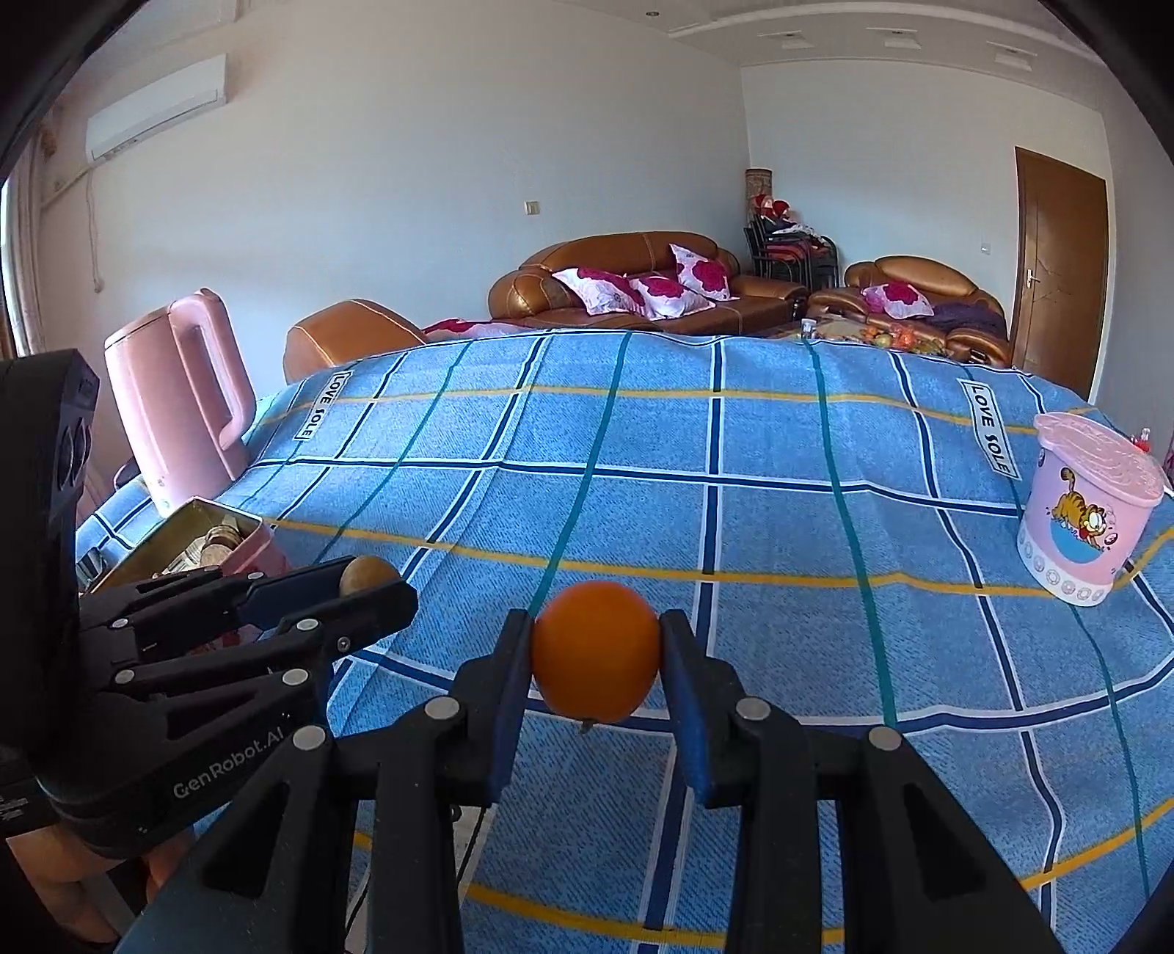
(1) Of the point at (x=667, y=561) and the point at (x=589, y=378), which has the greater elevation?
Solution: It's the point at (x=589, y=378).
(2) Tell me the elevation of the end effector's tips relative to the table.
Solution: The drop is 50 millimeters.
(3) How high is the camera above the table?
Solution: The camera is at 156 millimeters.
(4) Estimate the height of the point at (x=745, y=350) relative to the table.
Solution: Its height is 45 millimeters.
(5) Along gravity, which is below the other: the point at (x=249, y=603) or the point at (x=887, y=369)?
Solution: It's the point at (x=887, y=369).
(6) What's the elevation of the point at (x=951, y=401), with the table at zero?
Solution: Its height is 33 millimeters.
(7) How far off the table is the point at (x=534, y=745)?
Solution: It's 0 millimeters up.
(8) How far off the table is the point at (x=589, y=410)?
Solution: It's 20 millimeters up.
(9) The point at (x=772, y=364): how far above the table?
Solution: It's 40 millimeters up.
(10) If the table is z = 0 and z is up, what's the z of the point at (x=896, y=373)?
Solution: It's 42 millimeters up.
